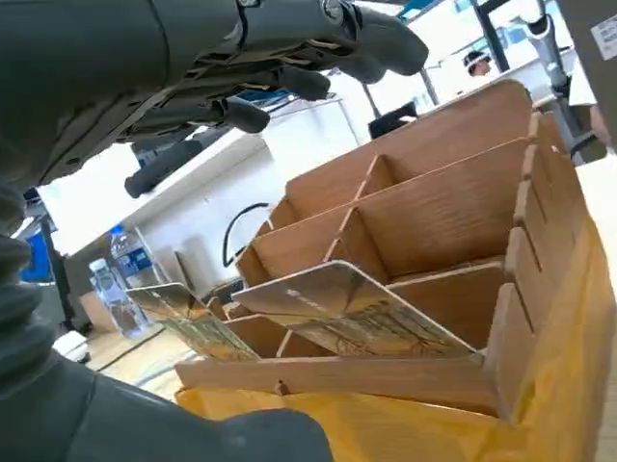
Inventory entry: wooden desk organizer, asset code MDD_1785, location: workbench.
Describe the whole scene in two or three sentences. A dark robotic hand reaches in from the left, near a brown wooden organizer divided into compartments, with two thin cards leaning in its front. Yellow material lies beneath the organizer, and two clear plastic bottles stand off to the left. The background is a bright indoor room with white surfaces and part of a person's head visible in the distance.
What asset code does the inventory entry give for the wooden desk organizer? The asset code is MDD_1785.
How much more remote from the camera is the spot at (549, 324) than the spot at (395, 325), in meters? approx. 0.024 metres
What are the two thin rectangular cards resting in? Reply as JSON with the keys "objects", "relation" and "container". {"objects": "two thin rectangular cards", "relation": "in", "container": "brown wooden organizer with compartments"}
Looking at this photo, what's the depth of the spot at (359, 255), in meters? approx. 0.236 metres
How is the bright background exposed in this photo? Parts of the background are overexposed and washed out to white.
